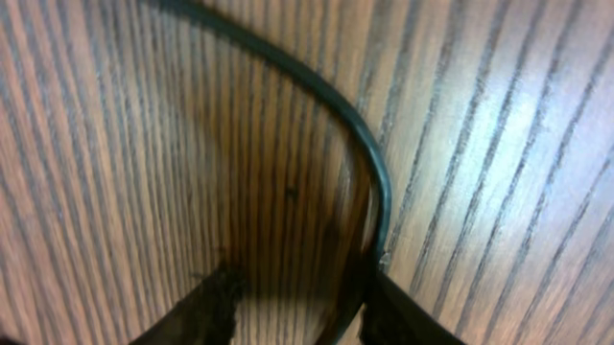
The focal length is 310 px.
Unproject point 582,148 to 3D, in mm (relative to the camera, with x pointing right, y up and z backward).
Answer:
(69, 6, -76)

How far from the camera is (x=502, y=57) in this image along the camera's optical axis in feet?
0.225

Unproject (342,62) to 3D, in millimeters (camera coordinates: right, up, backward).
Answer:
(9, 24, -70)

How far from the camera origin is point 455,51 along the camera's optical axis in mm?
68

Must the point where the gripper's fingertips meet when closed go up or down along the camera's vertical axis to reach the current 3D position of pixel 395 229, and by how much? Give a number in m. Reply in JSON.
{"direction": "up", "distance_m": 0.019}

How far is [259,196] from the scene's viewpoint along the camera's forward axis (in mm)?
84

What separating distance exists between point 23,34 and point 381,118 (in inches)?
3.27

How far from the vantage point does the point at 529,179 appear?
80 millimetres

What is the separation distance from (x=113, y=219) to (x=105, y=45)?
47 mm

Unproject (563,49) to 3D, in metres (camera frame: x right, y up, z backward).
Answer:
(0.057, 0.027, -0.068)

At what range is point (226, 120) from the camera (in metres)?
0.076

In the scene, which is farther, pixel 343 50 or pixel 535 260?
pixel 535 260

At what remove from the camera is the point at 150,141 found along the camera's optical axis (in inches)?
3.07

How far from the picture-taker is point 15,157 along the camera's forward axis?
8.0cm

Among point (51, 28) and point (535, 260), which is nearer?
point (51, 28)

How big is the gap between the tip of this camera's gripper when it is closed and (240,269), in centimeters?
2.0

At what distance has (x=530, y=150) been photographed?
0.077 meters

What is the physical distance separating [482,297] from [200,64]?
0.104m

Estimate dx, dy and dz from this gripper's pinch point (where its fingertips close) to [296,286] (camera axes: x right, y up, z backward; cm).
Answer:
(-0.2, 0.0, 0.0)

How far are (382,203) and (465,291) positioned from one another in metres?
0.042

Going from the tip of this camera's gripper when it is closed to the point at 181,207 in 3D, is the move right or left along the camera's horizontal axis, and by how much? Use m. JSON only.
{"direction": "left", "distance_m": 0.033}

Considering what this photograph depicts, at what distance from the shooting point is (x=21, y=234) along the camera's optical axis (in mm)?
90

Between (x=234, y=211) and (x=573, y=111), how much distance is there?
87 millimetres

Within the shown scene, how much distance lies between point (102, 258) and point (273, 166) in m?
0.061

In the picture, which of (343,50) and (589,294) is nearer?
(343,50)
